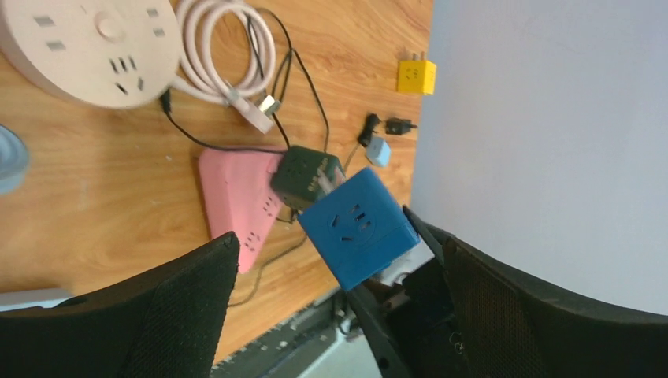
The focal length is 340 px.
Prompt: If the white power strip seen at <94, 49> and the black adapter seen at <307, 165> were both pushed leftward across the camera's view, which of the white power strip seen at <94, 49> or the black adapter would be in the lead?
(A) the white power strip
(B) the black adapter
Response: (A) the white power strip

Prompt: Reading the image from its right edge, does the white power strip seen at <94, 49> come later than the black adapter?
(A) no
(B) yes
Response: (B) yes

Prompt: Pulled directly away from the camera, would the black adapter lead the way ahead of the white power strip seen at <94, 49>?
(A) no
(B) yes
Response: (B) yes

